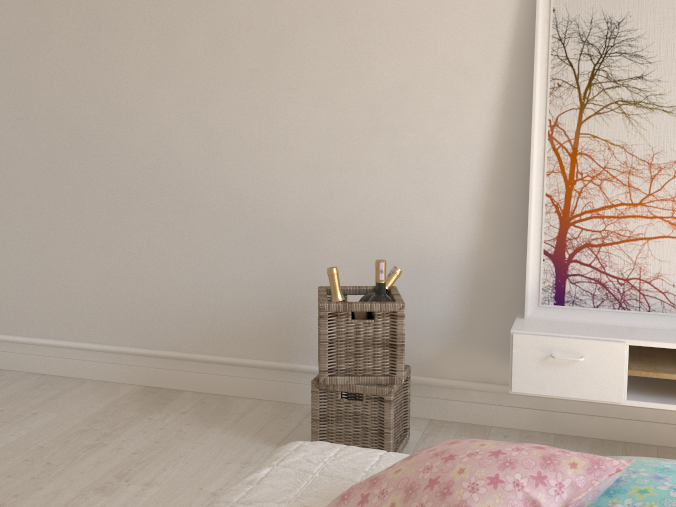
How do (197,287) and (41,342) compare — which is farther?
(41,342)

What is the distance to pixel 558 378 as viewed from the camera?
2857mm

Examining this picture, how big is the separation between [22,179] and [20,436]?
45.7 inches

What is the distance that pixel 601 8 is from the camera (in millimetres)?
2915

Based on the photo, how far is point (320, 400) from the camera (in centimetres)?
293

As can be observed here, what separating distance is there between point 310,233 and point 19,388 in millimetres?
1396

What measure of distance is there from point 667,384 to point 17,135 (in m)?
2.72

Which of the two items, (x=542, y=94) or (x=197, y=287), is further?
(x=197, y=287)

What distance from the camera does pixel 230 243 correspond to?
349 centimetres

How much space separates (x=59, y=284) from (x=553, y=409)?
6.82ft

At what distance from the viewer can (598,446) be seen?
122 inches

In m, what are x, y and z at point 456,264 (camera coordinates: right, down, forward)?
(0.43, 0.04, 3.24)

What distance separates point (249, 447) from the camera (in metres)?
3.05

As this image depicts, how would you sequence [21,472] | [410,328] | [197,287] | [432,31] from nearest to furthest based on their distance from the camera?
1. [21,472]
2. [432,31]
3. [410,328]
4. [197,287]

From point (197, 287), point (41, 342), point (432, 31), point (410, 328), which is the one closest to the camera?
point (432, 31)

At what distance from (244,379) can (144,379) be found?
0.45m

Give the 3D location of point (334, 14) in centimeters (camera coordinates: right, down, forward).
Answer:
(-1, -88, 322)

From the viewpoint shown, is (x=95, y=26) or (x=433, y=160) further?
(x=95, y=26)

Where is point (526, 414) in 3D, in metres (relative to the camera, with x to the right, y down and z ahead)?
(0.68, 0.58, 3.24)

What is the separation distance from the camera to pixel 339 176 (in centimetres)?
331

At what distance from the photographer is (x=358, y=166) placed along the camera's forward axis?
3284 mm

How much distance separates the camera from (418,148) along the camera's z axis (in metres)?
3.21

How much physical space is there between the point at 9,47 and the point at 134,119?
66 centimetres
